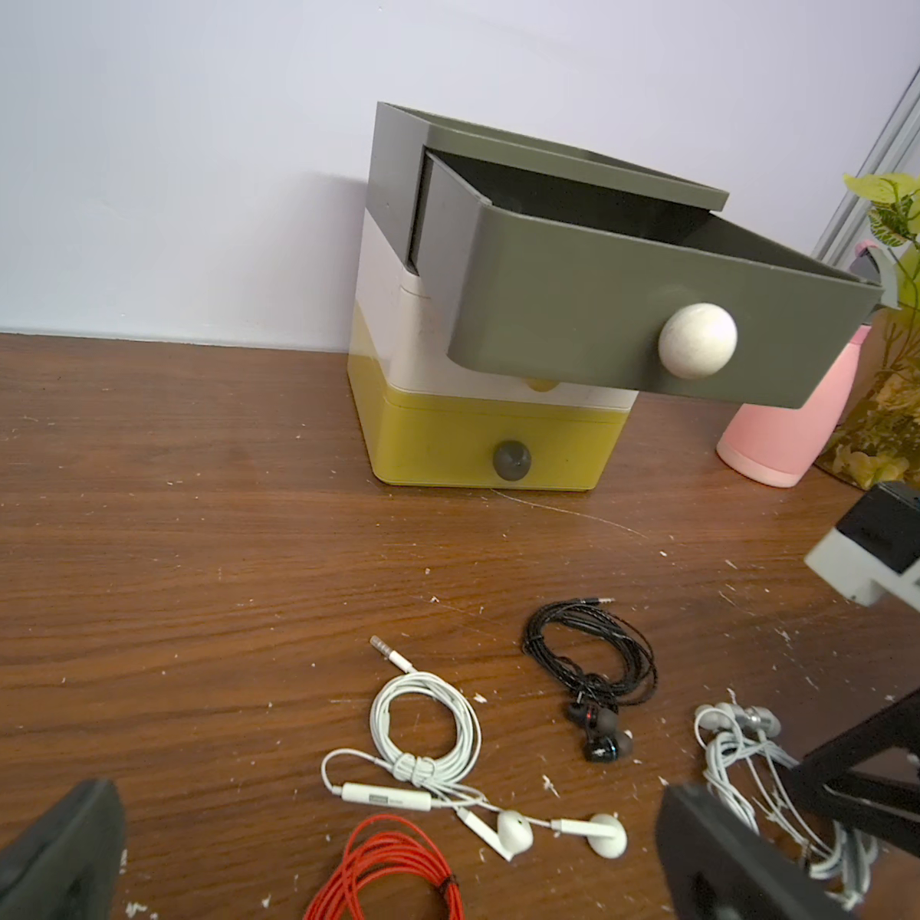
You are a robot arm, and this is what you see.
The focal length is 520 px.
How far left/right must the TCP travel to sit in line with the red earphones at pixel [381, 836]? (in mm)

Left: 8 mm

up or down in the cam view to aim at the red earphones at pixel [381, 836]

Down

